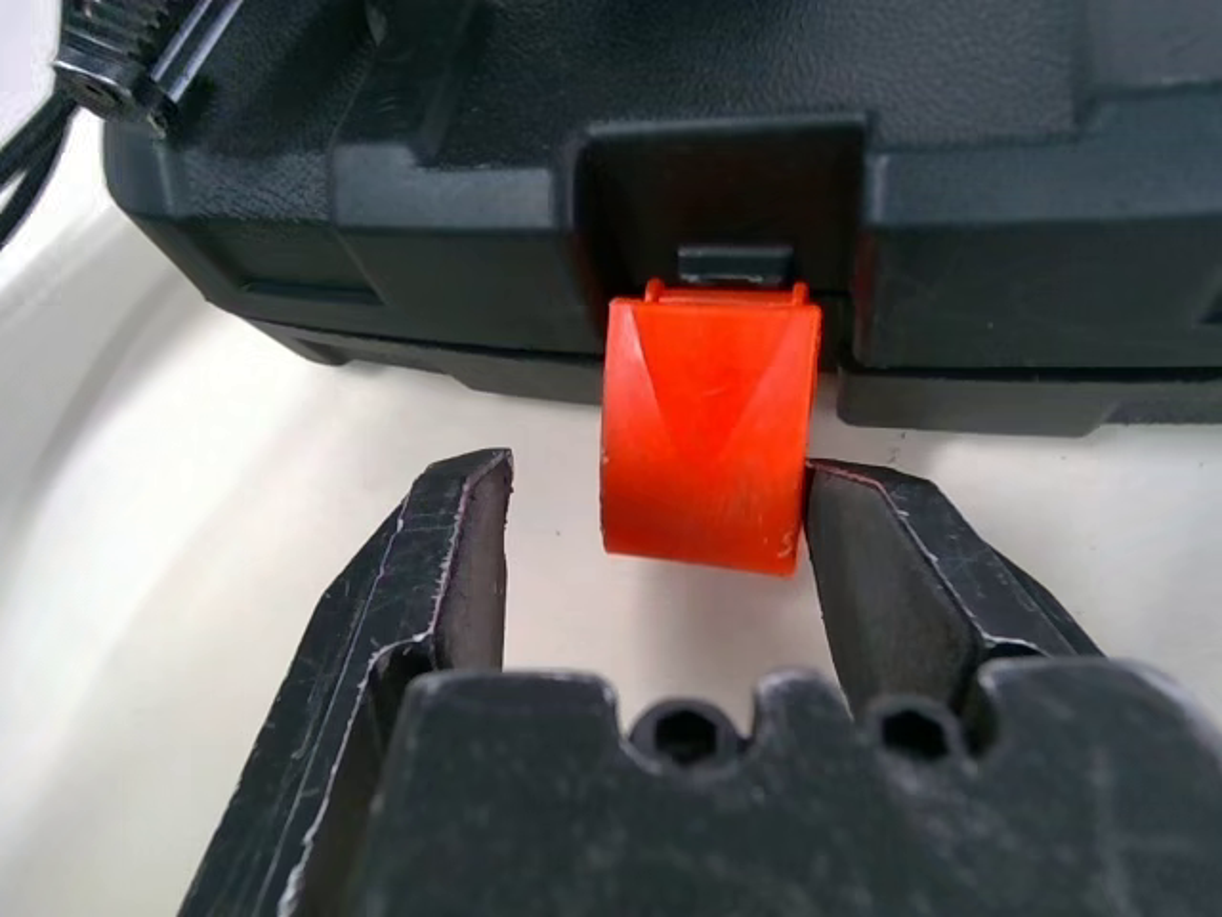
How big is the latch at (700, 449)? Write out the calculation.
Actual size ~ 3.6 cm
Opposite edges: (688, 562), (719, 289)
Apparent size = sqrt((719 - 688)**2 + (562 - 289)**2) = 275 px
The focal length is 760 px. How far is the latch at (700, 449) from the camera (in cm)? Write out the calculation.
Distance = focal length * actual size / apparent size = 760 * 3.6 / 275 = 9.9 cm
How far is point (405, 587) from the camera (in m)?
0.068
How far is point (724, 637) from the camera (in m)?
0.118
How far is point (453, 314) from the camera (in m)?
0.118
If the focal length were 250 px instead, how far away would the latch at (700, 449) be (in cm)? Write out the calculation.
Distance = focal length * actual size / apparent size = 250 * 3.6 / 275 = 3.3 cm
